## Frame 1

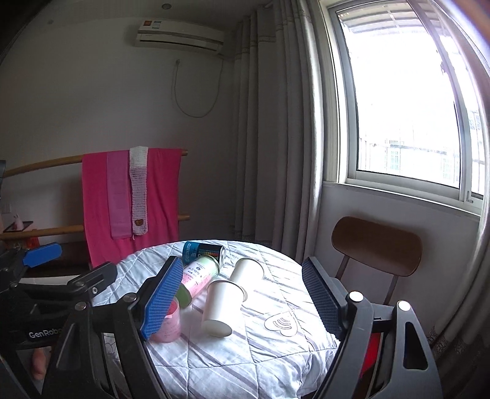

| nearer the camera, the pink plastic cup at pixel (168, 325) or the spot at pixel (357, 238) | The pink plastic cup at pixel (168, 325). |
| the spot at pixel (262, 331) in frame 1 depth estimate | 28.1 centimeters. |
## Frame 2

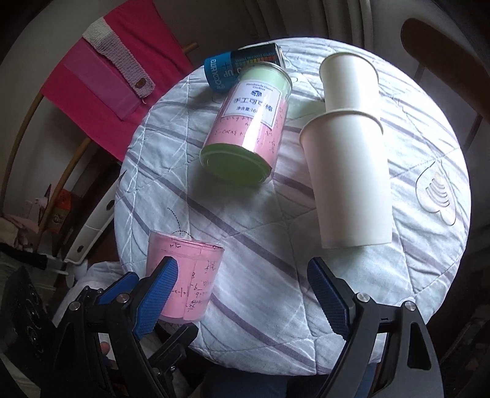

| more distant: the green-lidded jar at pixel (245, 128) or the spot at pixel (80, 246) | The spot at pixel (80, 246). |
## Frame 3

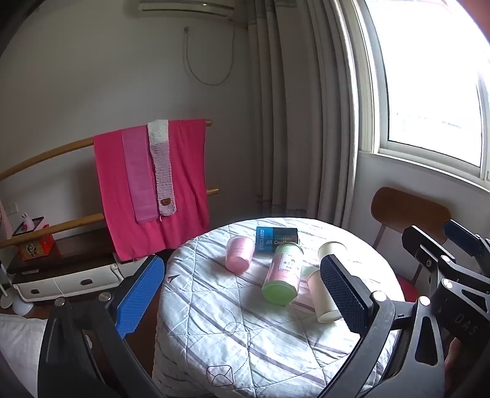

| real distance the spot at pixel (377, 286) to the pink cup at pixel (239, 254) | 32.9 centimeters. |
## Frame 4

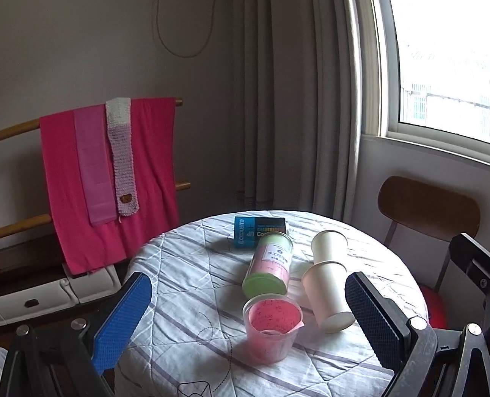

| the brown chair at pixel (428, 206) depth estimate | 67.4 centimeters. |
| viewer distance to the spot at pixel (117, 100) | 94.4 centimeters. |
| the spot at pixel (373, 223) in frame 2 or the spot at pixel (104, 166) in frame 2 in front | The spot at pixel (373, 223) in frame 2. |
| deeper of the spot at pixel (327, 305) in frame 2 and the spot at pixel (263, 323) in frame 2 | The spot at pixel (263, 323) in frame 2. |
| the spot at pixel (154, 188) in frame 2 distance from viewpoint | 23.6 centimeters. |
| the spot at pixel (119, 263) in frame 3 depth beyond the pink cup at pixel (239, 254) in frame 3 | 62.0 centimeters. |
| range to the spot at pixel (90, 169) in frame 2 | 104.0 centimeters. |
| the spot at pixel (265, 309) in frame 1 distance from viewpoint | 33.9 centimeters. |
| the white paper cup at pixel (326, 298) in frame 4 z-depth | 27.1 centimeters. |
